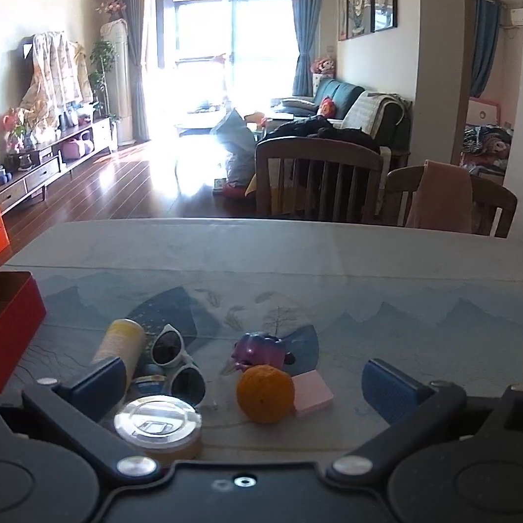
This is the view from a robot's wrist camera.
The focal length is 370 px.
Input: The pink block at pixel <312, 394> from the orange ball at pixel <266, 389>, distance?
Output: 6.4 cm.
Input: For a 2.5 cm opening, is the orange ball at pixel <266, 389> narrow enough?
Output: Nope.
